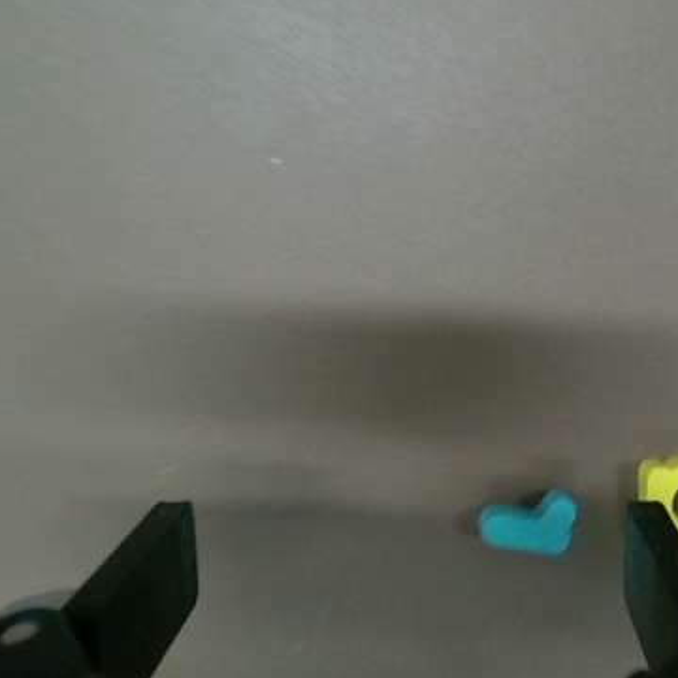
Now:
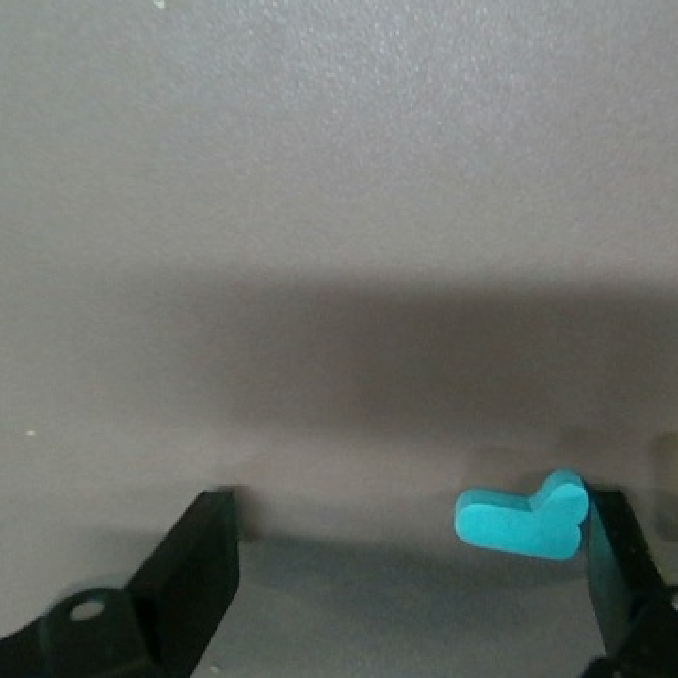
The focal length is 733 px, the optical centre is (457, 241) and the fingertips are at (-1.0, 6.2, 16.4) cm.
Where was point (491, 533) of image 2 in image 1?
[506, 537]
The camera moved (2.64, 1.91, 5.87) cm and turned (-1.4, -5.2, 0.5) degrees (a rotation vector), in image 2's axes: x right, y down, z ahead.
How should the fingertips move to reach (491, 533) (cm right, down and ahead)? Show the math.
In image 1: (506, 537)
Lens distortion: small
Corrected for the turn = (506, 537) rotated by (1.4, 5.2, -0.5) degrees = (575, 519)
Parallax in x = 575 - 491 = 84 px
Pixels from centre = 575 - 457 = 118 px
Depth = (focal length × move right - pixels from centre × move ahead) / parallax = (733 × 2.64 - 118 × 5.87) / 84 = (1935.12 - 692.66) / 84 = 1242.46 / 84 = 14.8 cm
Right of the camera = (x - centre x) × depth / focal length = (491 - 457) × 14.8 / 733 = 0.7 cm
Down from the camera = (y - centre y) × depth / focal length = (533 - 241) × 14.8 / 733 = 5.9 cm
Offset = (right, down, depth) - fingertips = (0.7, 5.9, 14.8) - (-1.0, 6.2, 16.4) = (1.7, -0.3, -1.6) cm
If I closed now, would that point be between the fingertips? yes
